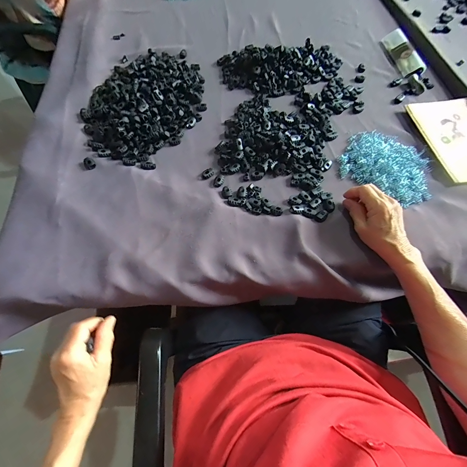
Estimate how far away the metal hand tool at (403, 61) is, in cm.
59.5
